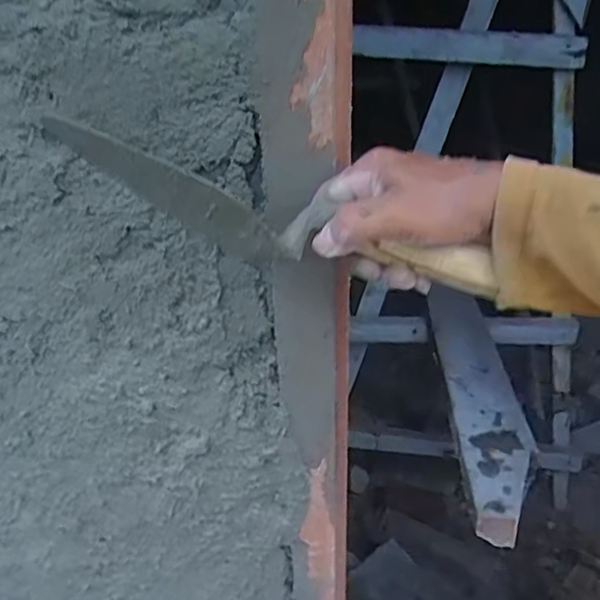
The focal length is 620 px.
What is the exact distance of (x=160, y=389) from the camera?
0.53 metres

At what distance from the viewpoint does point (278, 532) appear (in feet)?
2.02

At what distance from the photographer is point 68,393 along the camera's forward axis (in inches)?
21.33

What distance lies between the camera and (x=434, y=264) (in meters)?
0.38

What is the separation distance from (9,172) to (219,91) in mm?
163

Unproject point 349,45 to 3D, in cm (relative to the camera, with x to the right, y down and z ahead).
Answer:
(3.2, -16.5, 40.1)

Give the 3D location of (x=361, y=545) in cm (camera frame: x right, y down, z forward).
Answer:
(15.9, 64.0, 161.8)

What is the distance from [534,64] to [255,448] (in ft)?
3.19

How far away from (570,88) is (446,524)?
1.17 meters

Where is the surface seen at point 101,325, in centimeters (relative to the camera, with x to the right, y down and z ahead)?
(-15.9, 2.1, 49.8)

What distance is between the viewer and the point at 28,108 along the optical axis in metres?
0.41

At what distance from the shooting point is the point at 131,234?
0.45 meters

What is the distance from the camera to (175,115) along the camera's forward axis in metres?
0.40

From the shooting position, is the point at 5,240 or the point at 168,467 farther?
the point at 168,467

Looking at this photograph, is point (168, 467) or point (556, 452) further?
point (556, 452)

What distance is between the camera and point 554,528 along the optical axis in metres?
1.69

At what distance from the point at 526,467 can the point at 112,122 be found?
0.75 meters

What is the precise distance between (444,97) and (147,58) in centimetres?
100.9

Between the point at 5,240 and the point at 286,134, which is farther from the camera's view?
the point at 5,240

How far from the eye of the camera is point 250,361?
50.5 cm

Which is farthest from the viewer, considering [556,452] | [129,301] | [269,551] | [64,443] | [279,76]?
[556,452]

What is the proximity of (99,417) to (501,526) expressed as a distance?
54.0cm

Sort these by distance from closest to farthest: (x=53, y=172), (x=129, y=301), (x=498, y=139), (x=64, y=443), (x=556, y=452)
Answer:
(x=53, y=172) < (x=129, y=301) < (x=64, y=443) < (x=498, y=139) < (x=556, y=452)
